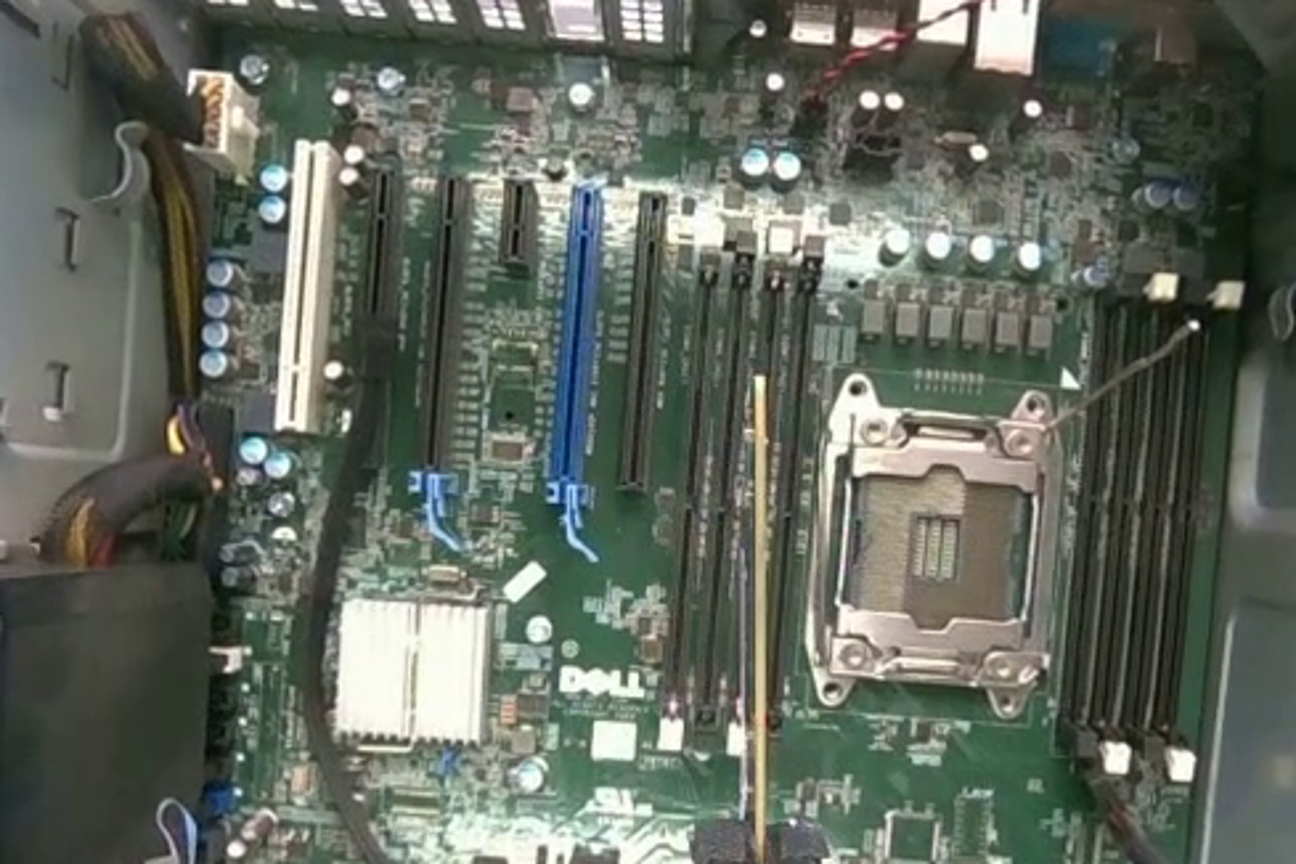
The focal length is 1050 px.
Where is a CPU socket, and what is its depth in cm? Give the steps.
Position in the image: (936, 502)
Opposite edges: (925, 681), (945, 414)
Size in pixels = sqrt((945 - 925)**2 + (681 - 414)**2) = 268 px
Actual size ~ 8.3 cm
Depth = focal length * actual size / size in pixels = 1050 * 8.3 / 268 = 32.5 cm
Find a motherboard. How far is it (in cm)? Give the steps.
Position in the image: (931, 255)
Opposite edges: (233, 474), (1219, 498)
Size in pixels = sqrt((1219 - 233)**2 + (498 - 474)**2) = 986 px
Actual size ~ 30.5 cm
Depth = focal length * actual size / size in pixels = 1050 * 30.5 / 986 = 32.5 cm
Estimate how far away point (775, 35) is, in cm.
31.9
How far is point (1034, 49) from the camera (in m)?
0.316
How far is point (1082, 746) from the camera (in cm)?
31.1
